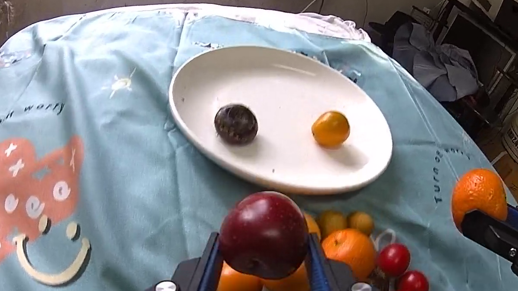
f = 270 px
the dark red plum, width
Reply in plain English. I'd estimate 1.4 inches.
Which of the two, the dark red plum or the light blue tablecloth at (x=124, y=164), is further from the camera? Reply in plain English. The light blue tablecloth, it's more distant.
Need depth of the white oval plate from the camera. Reply in plain English. Approximately 13.2 inches.
distance camera the dark wrinkled fruit at (x=236, y=123)
Reply in plain English. Roughly 9.6 inches from the viewpoint.
Looking at this photo, what's the depth of the small yellow-orange fruit at (x=330, y=128)? Reply in plain English. The camera is 10.4 inches from the small yellow-orange fruit at (x=330, y=128).
